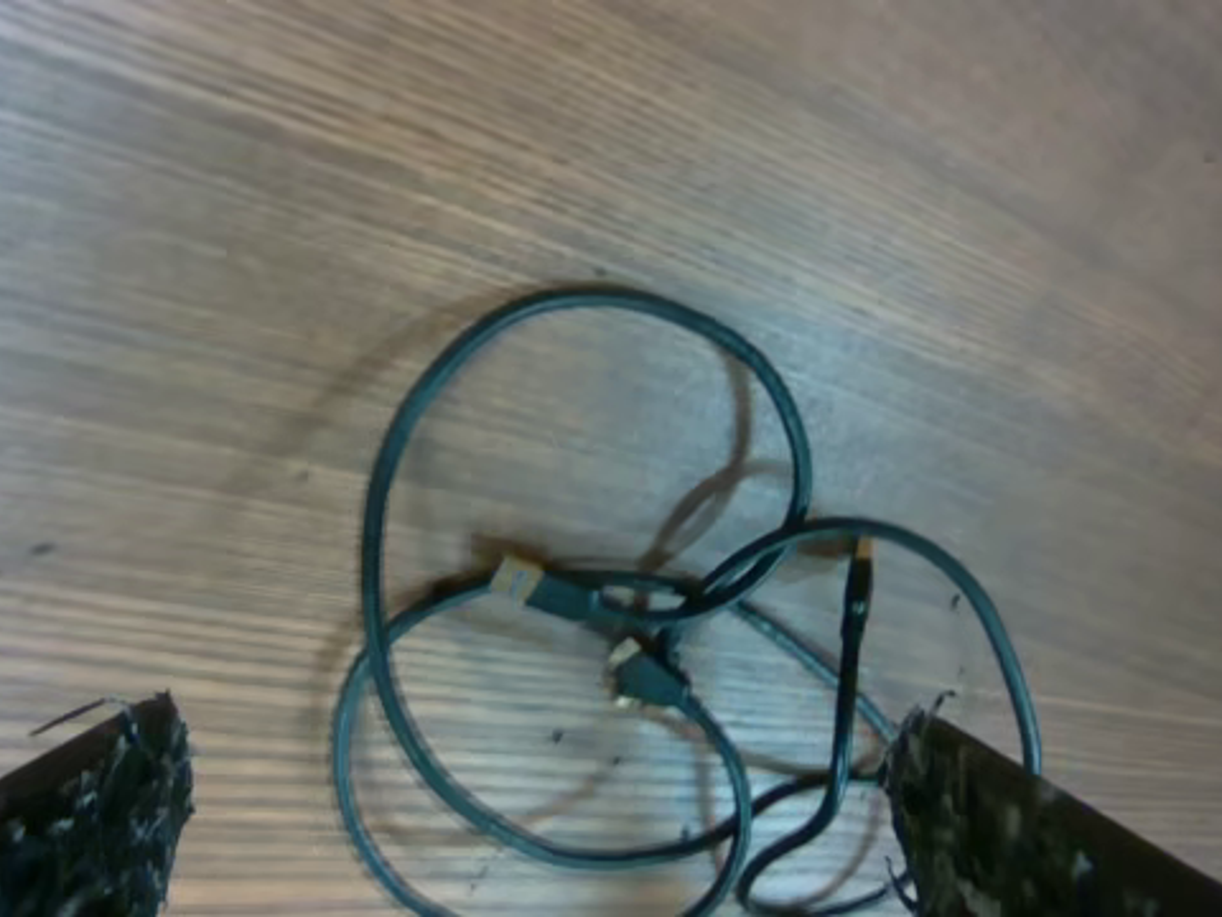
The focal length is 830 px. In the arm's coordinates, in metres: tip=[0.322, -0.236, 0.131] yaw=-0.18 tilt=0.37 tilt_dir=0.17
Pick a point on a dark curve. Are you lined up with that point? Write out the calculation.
Dark curve: pixel (566, 597)
Spot straight below the gripper: (371, 423)
Gap right in the image ≈ 0.051 m
Gap up in the image ≈ -0.053 m
Image right, in the arm's axes = (cos(yaw), sin(yaw)) = (cos(-0.18), sin(-0.18)) = (0.984, -0.179)
Image up, in the arm's axes = (-sin(yaw), cos(yaw)) = (0.179, 0.984)
Move = gap right * image right + gap up * image up = 0.051 * (0.984, -0.179) + (-0.053) * (0.179, 0.984) = (0.041, -0.061) m
Goal = tip + move = (0.322, -0.236) + (0.041, -0.061) = (0.363, -0.297) m
Distance to move = sqrt(0.041^2 + (-0.061)^2) = 0.073 m
Lined up (within 0.02 m)? 0.073 >= 0.02, so no
